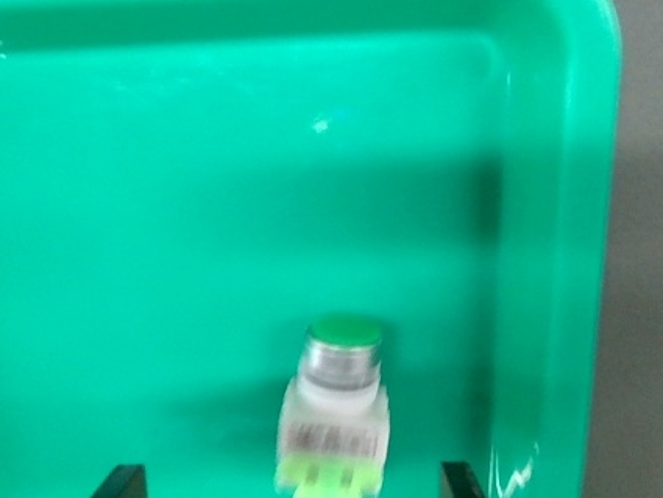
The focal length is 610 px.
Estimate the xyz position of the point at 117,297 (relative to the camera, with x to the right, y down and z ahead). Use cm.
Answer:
(-7.7, 1.8, 21.8)

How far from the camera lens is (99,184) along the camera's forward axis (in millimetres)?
208

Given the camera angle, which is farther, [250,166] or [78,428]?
[78,428]

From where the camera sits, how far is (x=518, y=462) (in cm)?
20.9

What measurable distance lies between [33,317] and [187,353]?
5.8cm

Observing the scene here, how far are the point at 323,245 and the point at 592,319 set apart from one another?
0.295ft

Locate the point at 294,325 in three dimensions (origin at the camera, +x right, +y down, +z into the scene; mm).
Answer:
(-14, 28, 219)

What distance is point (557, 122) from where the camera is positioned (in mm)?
173

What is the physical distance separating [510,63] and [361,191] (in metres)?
0.061

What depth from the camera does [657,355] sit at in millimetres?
218

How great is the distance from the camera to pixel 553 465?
0.649 feet

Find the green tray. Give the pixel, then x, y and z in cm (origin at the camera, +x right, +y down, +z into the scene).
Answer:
(562, 213), at (6.7, -1.0, 17.6)

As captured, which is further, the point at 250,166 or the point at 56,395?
the point at 56,395

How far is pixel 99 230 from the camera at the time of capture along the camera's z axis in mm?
212

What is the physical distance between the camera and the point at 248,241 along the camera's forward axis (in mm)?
211

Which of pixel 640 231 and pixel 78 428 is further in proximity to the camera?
pixel 78 428

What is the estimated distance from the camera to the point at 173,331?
22.1 cm

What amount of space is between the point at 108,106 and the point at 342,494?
0.499 feet
